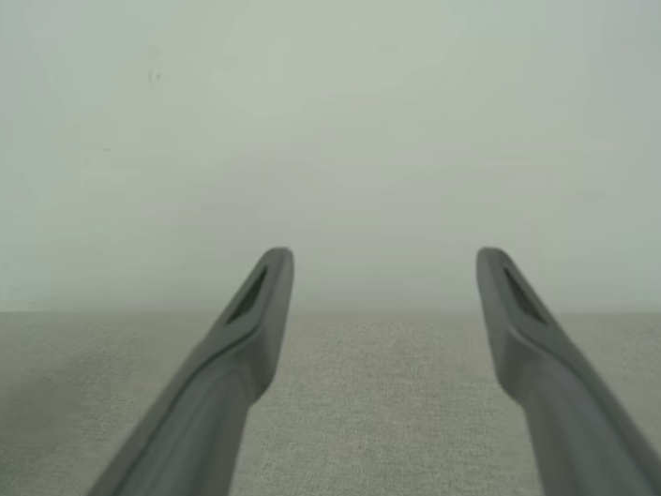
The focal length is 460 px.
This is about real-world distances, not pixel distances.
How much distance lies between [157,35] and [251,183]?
0.711 ft

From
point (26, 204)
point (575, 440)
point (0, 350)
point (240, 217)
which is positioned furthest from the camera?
point (26, 204)

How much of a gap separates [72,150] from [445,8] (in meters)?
0.554

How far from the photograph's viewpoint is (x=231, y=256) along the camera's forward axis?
70.6 cm

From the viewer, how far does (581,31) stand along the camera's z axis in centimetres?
47.0

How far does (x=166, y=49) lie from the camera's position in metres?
0.596

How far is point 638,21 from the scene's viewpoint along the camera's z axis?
0.451m

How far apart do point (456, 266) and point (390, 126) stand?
0.699 feet

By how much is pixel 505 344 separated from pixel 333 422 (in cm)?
28.2

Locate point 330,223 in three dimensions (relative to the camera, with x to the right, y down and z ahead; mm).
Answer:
(1, -35, 643)

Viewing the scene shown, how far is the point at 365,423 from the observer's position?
1.093 ft

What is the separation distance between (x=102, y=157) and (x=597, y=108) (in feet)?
2.182

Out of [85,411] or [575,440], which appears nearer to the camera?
[575,440]

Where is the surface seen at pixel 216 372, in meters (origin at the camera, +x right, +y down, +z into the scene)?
(-0.019, 0.021, 0.079)

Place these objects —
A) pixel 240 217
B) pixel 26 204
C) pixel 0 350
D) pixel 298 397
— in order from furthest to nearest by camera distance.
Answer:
pixel 26 204, pixel 240 217, pixel 0 350, pixel 298 397

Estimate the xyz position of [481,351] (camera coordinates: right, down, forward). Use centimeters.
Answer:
(13.4, 9.1, 39.7)

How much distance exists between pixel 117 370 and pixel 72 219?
404 millimetres

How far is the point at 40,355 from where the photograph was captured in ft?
1.615

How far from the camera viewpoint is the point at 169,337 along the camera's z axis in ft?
1.611

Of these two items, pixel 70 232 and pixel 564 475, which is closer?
pixel 564 475

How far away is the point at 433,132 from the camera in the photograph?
0.556 metres

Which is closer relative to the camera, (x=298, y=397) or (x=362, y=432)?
(x=362, y=432)

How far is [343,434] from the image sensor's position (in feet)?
1.072
